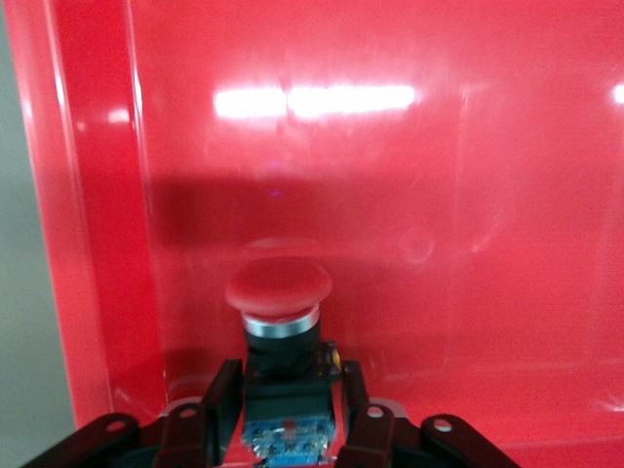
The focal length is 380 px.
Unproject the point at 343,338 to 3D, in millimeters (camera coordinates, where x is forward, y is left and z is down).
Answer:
(170, -13, 45)

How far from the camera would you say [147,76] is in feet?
0.46

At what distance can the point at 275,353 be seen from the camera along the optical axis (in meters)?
0.14

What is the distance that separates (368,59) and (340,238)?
0.07 meters

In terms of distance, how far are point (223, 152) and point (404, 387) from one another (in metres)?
0.13

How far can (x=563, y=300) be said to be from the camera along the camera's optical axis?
175mm

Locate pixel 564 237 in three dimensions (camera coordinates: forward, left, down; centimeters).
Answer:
(16.8, -11.2, 0.0)

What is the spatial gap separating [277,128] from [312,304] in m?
0.07

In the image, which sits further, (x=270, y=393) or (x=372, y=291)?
(x=372, y=291)

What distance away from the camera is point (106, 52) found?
0.419ft

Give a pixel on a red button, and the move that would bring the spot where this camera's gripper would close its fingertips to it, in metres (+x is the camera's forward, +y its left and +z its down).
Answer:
(280, 318), offset (-0.028, 0.002, -0.033)

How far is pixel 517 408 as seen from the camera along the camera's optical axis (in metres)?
0.19

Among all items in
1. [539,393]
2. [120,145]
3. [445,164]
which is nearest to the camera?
[120,145]

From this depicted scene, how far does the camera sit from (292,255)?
0.16m

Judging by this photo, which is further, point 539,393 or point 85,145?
point 539,393

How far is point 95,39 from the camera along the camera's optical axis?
12.4 cm

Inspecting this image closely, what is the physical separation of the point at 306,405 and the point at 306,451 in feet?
0.07

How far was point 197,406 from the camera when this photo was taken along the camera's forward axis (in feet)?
0.39
